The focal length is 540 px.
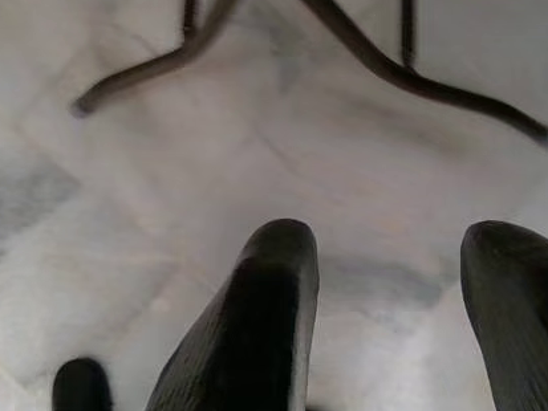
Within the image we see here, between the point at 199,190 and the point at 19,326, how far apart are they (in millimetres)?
286

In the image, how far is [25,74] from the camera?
81.7cm

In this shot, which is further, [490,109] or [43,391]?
[43,391]

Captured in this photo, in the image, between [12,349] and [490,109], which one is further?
[12,349]

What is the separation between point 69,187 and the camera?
734 mm

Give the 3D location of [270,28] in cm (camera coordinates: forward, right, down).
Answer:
(75.7, -0.5, -25.3)

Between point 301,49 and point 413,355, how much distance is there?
0.43 meters

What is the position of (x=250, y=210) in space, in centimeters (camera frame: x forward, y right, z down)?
(69.5, -3.0, 0.6)

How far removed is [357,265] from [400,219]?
0.265ft

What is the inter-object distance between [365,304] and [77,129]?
1.516 feet

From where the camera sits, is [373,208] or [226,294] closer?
[226,294]

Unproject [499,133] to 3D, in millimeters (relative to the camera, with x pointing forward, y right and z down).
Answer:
(688, 302, -97)

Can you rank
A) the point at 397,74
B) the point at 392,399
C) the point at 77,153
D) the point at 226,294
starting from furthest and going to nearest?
the point at 77,153 → the point at 392,399 → the point at 397,74 → the point at 226,294

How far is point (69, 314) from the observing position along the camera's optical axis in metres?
0.69

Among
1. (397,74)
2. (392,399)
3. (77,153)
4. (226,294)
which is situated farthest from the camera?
(77,153)

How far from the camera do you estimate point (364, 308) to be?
65.3 centimetres

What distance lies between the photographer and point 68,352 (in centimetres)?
68.4

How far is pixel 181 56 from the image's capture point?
580 millimetres

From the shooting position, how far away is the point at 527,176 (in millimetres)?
664

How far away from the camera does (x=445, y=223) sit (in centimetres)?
66.2

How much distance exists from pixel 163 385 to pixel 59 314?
0.69 meters

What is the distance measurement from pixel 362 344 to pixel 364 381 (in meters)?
0.04

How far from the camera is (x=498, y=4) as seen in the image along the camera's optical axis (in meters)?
0.80
